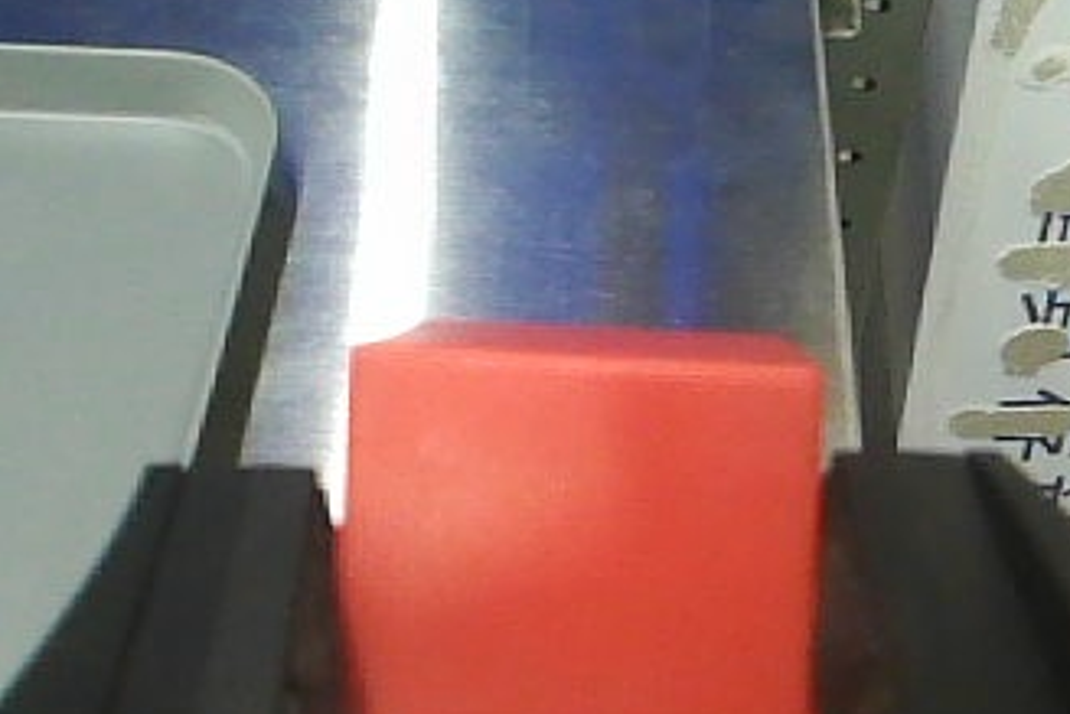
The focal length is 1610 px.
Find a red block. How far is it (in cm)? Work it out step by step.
Pixel: (582, 503)
Edge pixels: (339, 582), (815, 599)
Apparent size = sqrt((815 - 339)^2 + (599 - 582)^2) = 476 px
Actual size ≈ 3.2 cm
Distance = focal length * actual size / apparent size = 1610 * 3.2 / 476 = 10.8 cm
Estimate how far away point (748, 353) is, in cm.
11.4
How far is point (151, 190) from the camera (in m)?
0.401
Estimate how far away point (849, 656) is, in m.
0.102
